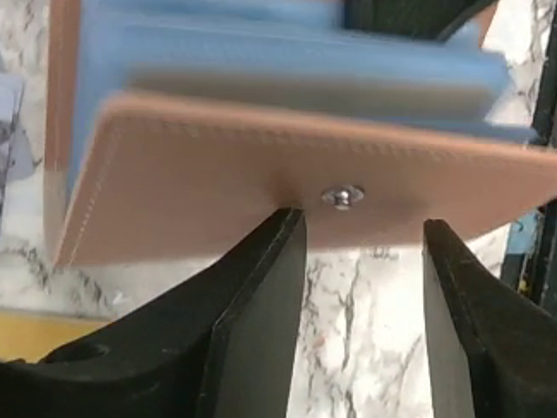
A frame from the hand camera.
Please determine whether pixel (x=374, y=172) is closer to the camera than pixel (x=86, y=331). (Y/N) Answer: Y
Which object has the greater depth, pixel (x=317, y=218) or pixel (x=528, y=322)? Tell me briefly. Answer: That's pixel (x=317, y=218).
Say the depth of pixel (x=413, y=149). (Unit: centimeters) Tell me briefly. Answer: Depth: 12.5 cm.
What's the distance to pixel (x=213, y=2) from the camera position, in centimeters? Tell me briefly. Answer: 13.6 cm from the camera.
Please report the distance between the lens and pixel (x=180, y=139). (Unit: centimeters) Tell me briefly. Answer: Roughly 11.6 cm from the viewpoint.
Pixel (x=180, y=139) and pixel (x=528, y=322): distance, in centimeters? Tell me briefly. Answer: My estimate is 6.3 cm.
